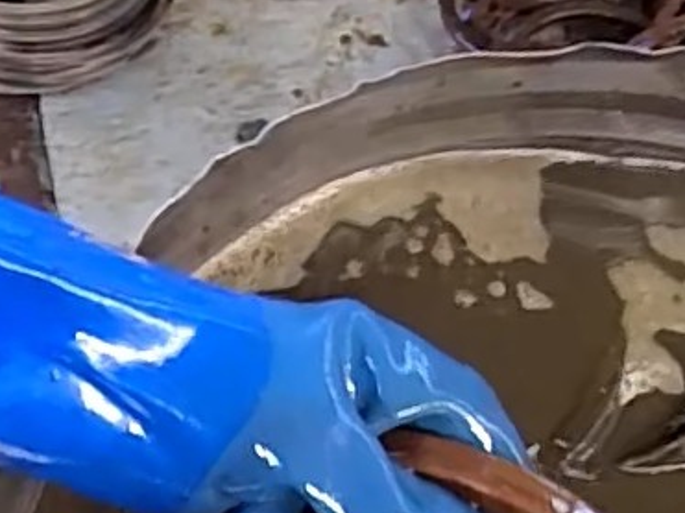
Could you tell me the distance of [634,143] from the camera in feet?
1.976

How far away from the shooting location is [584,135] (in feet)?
1.962

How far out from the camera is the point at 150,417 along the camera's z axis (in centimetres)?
31.9

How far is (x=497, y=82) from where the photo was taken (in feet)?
1.772

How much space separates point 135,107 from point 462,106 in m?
0.442

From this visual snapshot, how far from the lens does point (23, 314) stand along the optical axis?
0.306m

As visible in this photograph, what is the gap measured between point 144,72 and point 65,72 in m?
0.082

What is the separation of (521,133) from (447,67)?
93mm

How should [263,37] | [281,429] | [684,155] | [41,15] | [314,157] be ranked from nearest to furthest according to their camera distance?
[281,429]
[314,157]
[684,155]
[41,15]
[263,37]

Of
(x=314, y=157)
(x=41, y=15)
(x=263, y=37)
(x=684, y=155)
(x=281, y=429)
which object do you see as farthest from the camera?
(x=263, y=37)

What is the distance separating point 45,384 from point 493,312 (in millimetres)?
286

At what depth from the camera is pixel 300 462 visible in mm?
315

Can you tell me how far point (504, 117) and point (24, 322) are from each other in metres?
0.333

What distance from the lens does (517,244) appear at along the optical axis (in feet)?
1.873

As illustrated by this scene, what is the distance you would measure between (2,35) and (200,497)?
2.023 ft

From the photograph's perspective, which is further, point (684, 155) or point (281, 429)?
point (684, 155)

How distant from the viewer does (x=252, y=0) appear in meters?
1.024

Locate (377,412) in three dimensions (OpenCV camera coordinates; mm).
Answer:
(11, 49, 337)

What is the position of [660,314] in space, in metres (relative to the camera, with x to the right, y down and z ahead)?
(0.164, 0.030, 0.566)

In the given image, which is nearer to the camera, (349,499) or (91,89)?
(349,499)

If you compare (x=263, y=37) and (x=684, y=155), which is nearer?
(x=684, y=155)

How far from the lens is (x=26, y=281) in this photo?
0.303m

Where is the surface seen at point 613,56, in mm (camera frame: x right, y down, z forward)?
(135, -100, 535)
